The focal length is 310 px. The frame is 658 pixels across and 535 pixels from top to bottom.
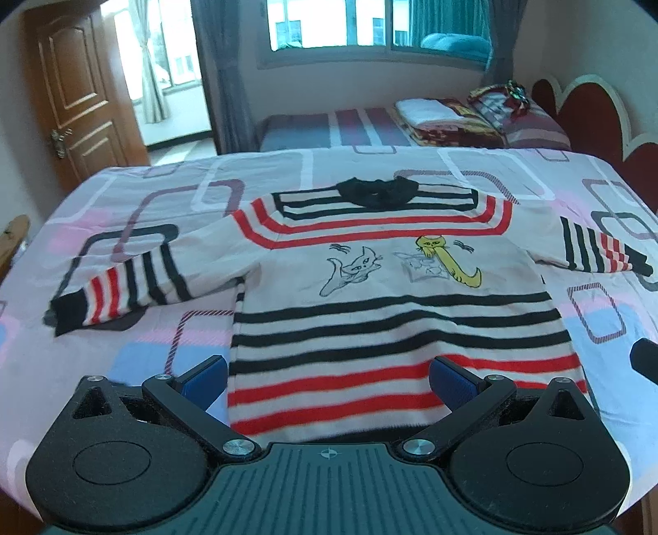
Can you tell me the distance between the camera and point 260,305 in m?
0.388

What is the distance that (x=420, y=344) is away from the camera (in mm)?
322

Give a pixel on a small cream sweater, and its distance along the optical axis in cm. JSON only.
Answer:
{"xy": [391, 288], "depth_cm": 39.5}

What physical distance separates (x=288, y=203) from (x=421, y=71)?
1.857m

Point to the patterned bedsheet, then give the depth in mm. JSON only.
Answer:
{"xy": [123, 206], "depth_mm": 596}

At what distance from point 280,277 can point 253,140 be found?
1.791m

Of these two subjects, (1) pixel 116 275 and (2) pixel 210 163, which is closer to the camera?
(1) pixel 116 275

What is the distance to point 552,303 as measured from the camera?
35.2 centimetres

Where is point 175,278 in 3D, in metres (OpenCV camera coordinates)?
(-0.220, -0.009, 0.408)

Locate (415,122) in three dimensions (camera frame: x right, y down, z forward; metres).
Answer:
(0.445, -0.824, 1.371)

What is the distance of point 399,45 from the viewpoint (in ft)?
5.251

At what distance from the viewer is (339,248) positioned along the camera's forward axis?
454 mm

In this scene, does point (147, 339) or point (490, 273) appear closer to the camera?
point (147, 339)

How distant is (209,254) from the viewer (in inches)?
18.24

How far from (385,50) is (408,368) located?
2.110m

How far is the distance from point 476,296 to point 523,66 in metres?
2.317

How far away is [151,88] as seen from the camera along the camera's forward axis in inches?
101.96

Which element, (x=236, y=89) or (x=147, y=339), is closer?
(x=147, y=339)

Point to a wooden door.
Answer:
(78,99)

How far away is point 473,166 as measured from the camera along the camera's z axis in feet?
2.123
